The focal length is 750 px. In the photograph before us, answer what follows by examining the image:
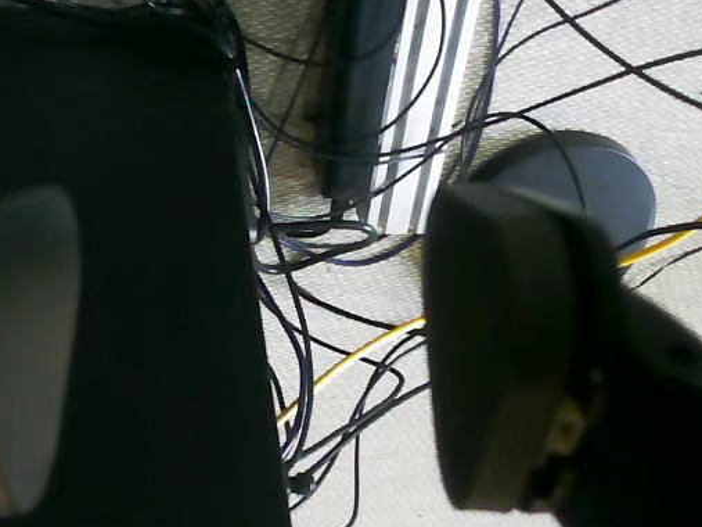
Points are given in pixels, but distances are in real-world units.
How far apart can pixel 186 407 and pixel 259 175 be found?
419mm

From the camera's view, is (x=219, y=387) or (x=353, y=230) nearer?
(x=219, y=387)

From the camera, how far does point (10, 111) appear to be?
43.6 cm

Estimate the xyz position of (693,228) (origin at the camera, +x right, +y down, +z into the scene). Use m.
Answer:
(0.364, -0.037, 0.853)

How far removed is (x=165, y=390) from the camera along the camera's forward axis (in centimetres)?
28.5

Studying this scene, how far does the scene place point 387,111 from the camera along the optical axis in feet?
2.102

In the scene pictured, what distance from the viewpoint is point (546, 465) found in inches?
3.47

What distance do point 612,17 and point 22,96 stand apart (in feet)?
1.662

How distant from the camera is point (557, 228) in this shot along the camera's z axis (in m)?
0.090

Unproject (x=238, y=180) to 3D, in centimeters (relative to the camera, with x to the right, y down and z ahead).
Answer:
(-6.4, -4.6, 41.7)

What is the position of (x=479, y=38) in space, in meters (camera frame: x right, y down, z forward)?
(0.109, -0.195, 0.674)

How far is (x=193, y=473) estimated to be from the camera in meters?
0.258

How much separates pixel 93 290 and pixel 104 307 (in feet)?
0.039

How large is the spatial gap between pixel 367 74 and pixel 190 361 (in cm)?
37.4

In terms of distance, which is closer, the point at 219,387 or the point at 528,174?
the point at 219,387

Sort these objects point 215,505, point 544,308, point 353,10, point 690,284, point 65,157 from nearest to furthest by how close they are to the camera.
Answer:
point 544,308, point 215,505, point 65,157, point 353,10, point 690,284

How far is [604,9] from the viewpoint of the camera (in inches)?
27.17

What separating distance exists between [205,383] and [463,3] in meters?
0.436

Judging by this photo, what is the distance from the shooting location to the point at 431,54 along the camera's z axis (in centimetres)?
62.7

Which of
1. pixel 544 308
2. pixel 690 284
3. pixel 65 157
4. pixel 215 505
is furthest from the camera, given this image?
pixel 690 284

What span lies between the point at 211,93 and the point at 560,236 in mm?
444

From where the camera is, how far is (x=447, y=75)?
2.136 ft
